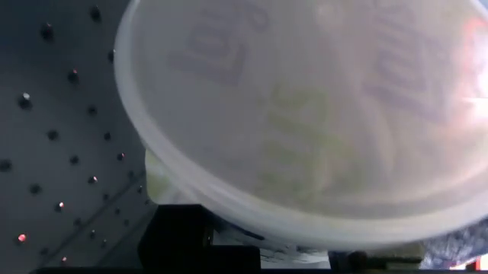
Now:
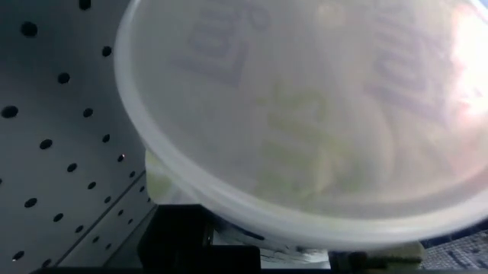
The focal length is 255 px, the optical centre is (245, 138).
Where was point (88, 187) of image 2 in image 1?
[89, 181]
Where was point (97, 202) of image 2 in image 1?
[96, 198]
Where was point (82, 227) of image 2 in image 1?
[80, 220]
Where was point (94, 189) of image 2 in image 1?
[94, 184]
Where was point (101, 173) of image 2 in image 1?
[101, 170]
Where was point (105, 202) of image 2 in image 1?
[104, 198]
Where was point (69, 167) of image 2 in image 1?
[74, 160]
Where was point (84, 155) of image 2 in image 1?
[87, 150]
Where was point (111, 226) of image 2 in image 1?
[107, 224]
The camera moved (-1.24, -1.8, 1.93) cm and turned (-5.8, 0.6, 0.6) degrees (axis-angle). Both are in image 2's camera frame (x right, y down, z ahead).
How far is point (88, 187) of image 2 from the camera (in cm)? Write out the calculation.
Same point in image 1: (89, 181)
Lens distortion: small
With the camera's turn undone = (89, 181) rotated by (5.8, -0.6, -0.6) degrees = (88, 157)
Parallax in y = 157 - 187 = -30 px
Pixels from centre = 157 - 138 = 19 px
Depth = (focal length × move down - pixels from centre × move ahead) / parallax = (255 × (-1.8) - 19 × 1.93) / (-30) = (-459 - 36.67) / (-30) = -495.67 / (-30) = 16.5 cm
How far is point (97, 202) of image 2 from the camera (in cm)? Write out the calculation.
Same point in image 1: (96, 198)
Lens distortion: small
With the camera's turn undone = (96, 198) rotated by (5.8, -0.6, -0.6) degrees = (96, 173)
Parallax in y = 173 - 202 = -29 px
Pixels from centre = 173 - 138 = 35 px
Depth = (focal length × move down - pixels from centre × move ahead) / parallax = (255 × (-1.8) - 35 × 1.93) / (-29) = (-459 - 67.55) / (-29) = -526.55 / (-29) = 18.2 cm
